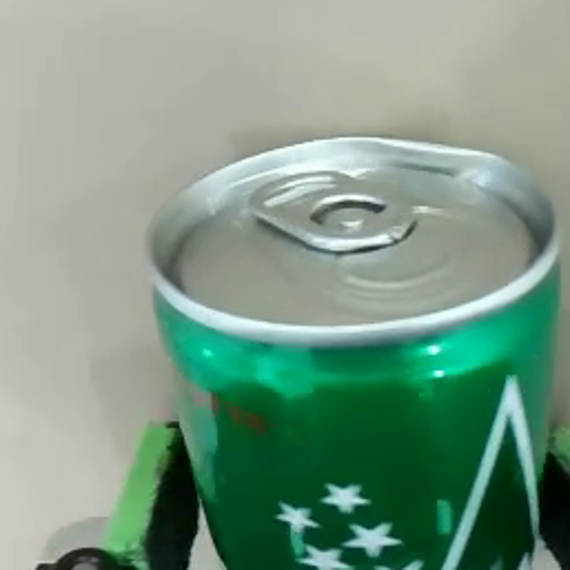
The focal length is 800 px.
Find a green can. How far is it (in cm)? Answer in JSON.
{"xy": [355, 287], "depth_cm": 9.1}
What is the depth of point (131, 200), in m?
0.132
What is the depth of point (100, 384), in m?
0.154
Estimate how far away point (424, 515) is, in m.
0.096
